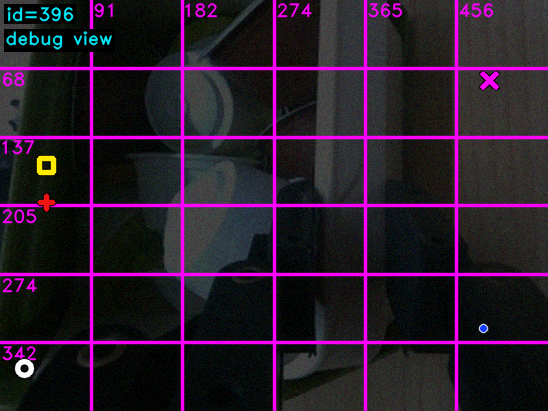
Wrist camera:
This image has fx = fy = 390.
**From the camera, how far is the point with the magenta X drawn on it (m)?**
around 0.125 m

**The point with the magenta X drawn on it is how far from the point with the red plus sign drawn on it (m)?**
around 0.143 m

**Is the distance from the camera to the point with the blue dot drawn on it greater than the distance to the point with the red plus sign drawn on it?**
nope

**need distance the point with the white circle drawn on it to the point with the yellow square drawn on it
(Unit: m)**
around 0.052 m

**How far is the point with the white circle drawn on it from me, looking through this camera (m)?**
around 0.101 m

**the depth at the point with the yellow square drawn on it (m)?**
around 0.115 m

